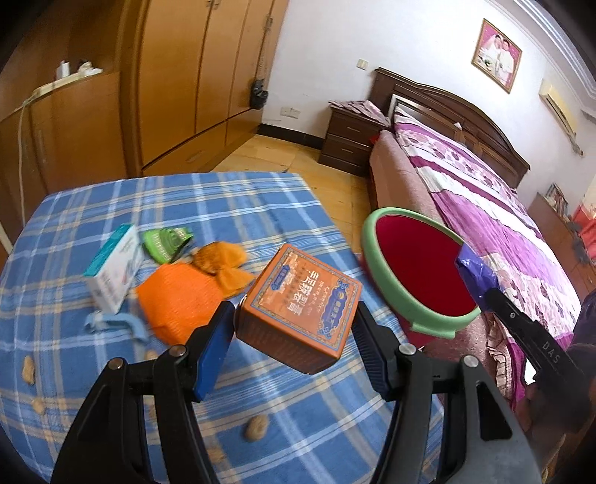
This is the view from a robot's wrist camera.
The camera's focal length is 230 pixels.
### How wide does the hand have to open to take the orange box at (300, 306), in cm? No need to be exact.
5 cm.

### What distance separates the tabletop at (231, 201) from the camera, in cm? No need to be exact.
35 cm.

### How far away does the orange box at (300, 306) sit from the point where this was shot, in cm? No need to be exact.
9 cm.

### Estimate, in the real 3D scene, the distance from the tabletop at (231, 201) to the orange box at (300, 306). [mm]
289 mm.

